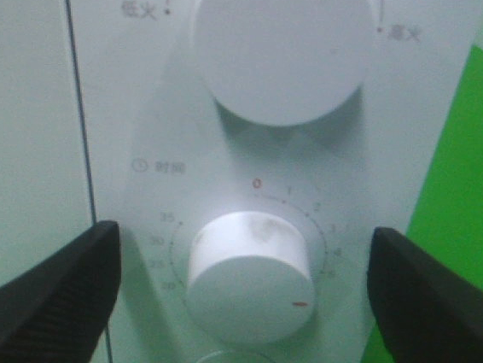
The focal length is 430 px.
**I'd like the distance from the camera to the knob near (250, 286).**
Approximately 11.4 cm

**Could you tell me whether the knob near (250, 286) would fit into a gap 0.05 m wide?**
Yes

